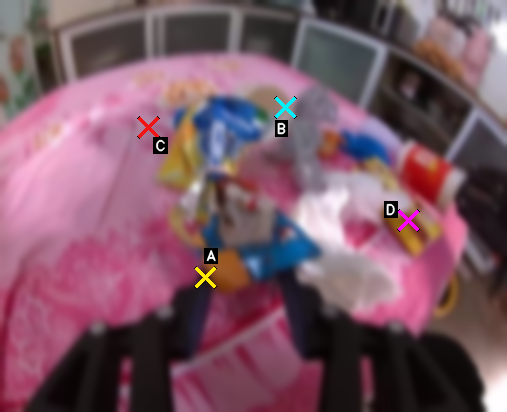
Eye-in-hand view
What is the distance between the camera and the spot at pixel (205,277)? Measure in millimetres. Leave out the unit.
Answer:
101
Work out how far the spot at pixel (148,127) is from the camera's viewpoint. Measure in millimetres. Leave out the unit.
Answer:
271
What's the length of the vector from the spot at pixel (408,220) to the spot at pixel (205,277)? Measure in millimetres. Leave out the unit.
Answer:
197
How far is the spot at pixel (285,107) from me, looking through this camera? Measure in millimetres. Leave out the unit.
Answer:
256
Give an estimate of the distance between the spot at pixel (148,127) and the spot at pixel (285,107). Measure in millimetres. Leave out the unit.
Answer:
180
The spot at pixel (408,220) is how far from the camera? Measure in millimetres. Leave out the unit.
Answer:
187
